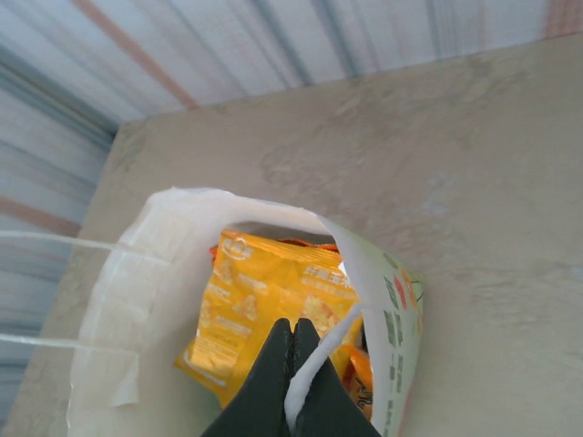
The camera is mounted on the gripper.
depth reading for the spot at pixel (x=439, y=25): 47 centimetres
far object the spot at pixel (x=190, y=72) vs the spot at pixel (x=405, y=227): the spot at pixel (x=190, y=72)
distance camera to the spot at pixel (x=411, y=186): 46 centimetres
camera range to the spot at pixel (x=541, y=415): 33 centimetres
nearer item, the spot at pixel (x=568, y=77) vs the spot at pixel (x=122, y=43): the spot at pixel (x=568, y=77)
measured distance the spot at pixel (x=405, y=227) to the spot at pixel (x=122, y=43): 56 centimetres
